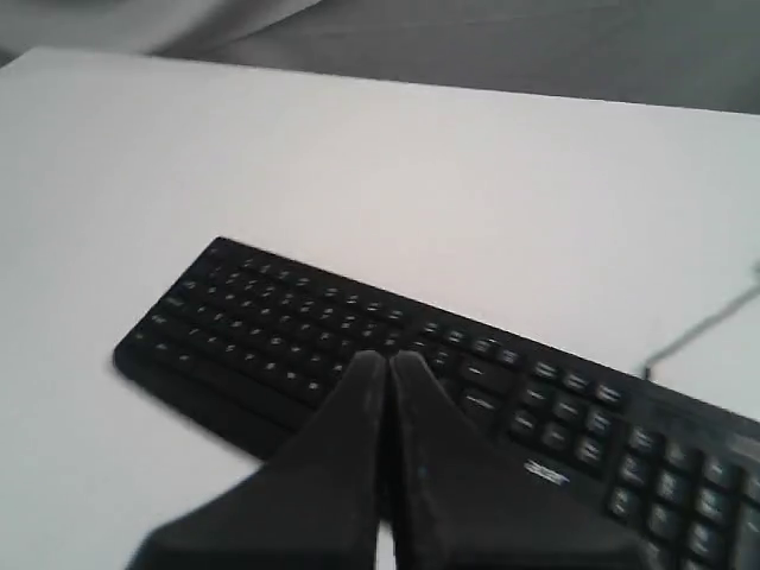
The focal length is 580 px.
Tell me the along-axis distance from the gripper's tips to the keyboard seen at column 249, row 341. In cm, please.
Roughly 28.7 centimeters.
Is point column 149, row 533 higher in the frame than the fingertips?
No.
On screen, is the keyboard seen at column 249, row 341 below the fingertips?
No.
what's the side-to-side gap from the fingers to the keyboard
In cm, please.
Left by 9.4 centimeters.
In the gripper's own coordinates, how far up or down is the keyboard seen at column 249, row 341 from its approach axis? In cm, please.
Down by 13.4 centimeters.
